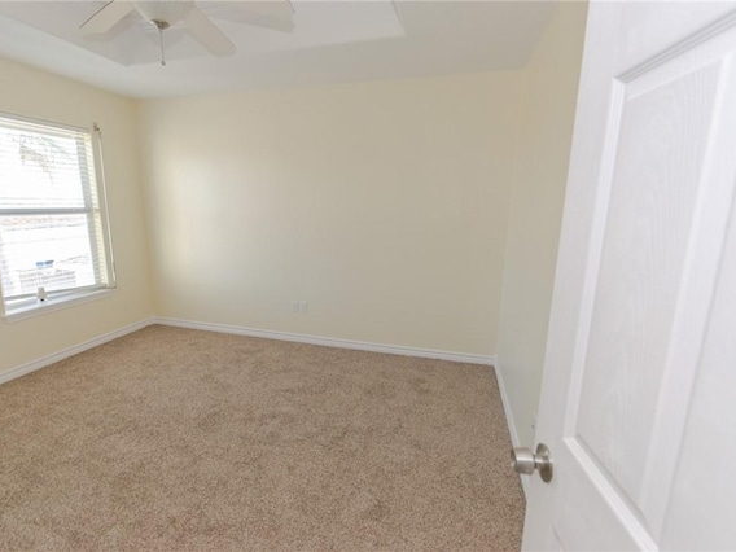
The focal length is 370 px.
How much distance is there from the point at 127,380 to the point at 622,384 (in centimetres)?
328

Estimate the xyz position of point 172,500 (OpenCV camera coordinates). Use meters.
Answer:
(-0.93, 1.07, 1.70)

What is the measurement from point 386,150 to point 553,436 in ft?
9.09

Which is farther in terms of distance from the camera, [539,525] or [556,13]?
[556,13]

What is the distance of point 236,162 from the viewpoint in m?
3.48

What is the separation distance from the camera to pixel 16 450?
1973 millimetres

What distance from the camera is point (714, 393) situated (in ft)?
1.27

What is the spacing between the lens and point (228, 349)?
346 centimetres

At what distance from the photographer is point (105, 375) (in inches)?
113

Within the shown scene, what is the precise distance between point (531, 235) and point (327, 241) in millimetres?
1828

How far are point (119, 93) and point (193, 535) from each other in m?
3.79

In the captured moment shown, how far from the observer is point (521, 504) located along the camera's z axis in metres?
1.75

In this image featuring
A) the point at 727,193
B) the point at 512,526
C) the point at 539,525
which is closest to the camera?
the point at 727,193

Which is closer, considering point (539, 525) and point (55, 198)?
point (539, 525)

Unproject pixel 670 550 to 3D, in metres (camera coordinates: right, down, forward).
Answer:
(0.34, 0.31, 0.43)

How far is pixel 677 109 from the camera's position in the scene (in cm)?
44

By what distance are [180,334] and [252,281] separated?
3.19ft

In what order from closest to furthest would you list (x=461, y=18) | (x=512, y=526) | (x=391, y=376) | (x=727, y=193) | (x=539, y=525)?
(x=727, y=193) < (x=539, y=525) < (x=512, y=526) < (x=461, y=18) < (x=391, y=376)

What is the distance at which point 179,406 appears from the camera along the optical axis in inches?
97.5

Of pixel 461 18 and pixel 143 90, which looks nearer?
pixel 461 18

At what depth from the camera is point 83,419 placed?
228cm

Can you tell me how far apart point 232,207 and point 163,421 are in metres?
2.06

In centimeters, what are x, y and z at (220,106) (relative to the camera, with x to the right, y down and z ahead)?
(-140, -161, 341)
